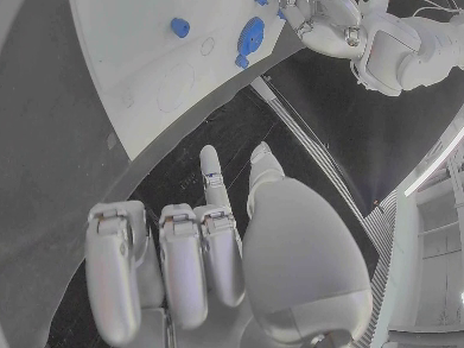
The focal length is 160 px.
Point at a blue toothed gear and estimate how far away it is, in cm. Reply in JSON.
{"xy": [250, 38], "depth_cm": 22.4}
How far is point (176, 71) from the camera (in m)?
0.165
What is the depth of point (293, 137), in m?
1.006
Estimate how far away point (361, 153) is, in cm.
103.9
